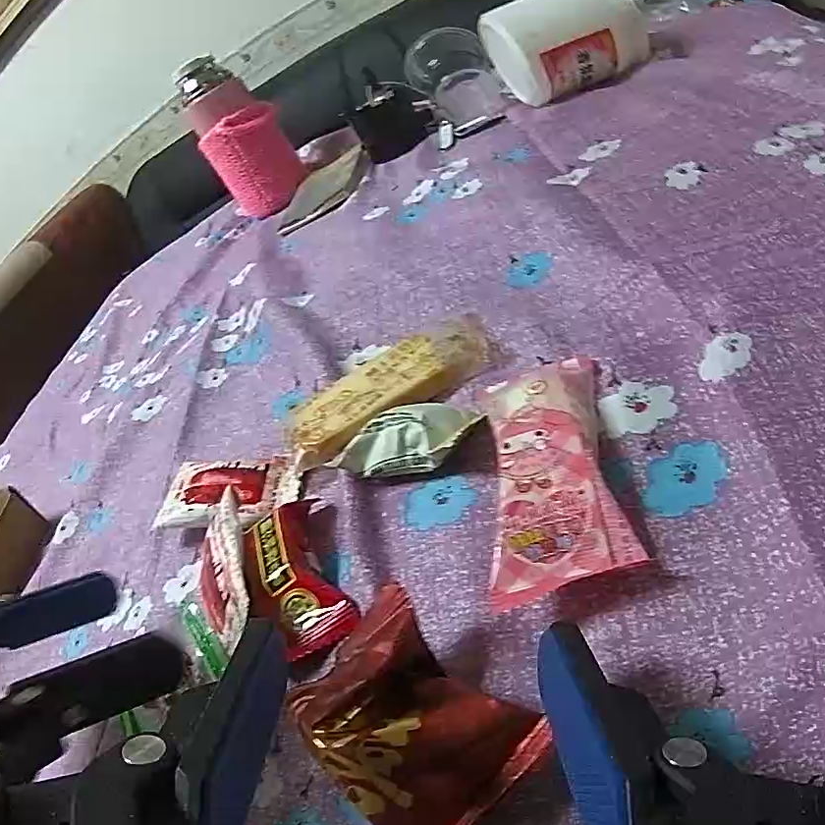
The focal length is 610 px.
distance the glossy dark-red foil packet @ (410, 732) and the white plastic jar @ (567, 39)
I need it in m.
They're about 0.43 m apart.
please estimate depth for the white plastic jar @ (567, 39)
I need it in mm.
It's roughly 333 mm from the lens.
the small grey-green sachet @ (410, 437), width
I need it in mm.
I'd estimate 24 mm.
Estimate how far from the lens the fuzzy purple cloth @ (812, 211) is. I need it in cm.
Approximately 18 cm.
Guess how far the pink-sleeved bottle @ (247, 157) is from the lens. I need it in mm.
The camera is 515 mm from the pink-sleeved bottle @ (247, 157).
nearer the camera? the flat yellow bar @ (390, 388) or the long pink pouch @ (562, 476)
The long pink pouch sits closer.
